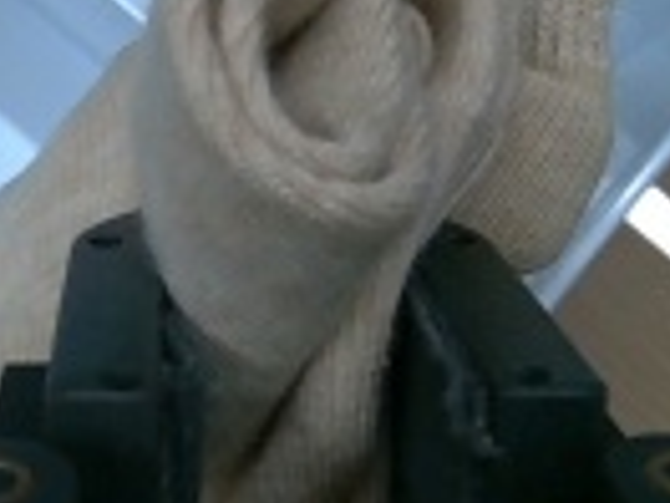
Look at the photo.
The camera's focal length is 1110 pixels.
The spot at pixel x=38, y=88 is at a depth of 21.9 centimetres.
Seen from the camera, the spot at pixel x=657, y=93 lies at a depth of 18.6 centimetres.
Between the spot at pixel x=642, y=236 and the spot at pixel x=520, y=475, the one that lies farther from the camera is the spot at pixel x=642, y=236.
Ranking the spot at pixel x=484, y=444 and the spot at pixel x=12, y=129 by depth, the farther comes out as the spot at pixel x=12, y=129.
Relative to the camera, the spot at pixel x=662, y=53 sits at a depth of 20.3 centimetres.
